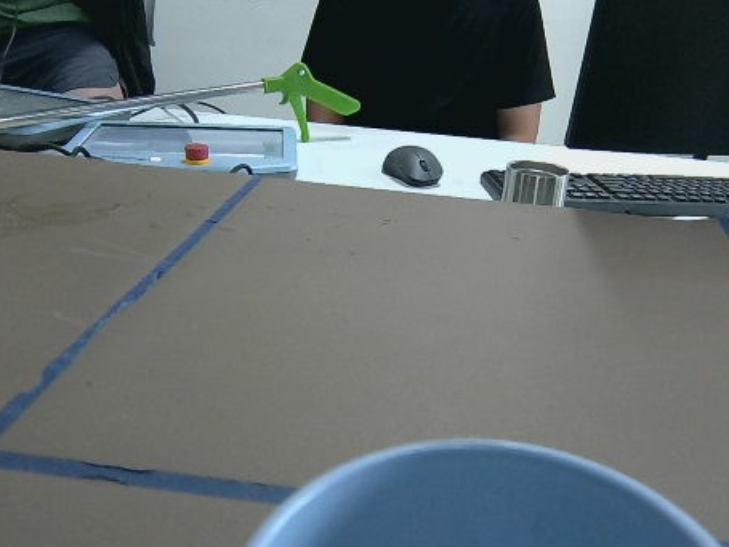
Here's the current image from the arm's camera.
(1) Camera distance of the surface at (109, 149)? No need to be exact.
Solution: Around 99 centimetres.
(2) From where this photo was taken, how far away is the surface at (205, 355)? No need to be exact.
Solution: Around 37 centimetres.
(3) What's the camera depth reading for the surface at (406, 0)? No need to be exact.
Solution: Around 145 centimetres.
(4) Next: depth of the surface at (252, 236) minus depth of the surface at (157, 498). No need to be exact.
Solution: Around 25 centimetres.
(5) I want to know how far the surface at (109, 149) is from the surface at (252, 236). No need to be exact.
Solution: Around 54 centimetres.
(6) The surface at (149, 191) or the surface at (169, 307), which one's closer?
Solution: The surface at (169, 307).
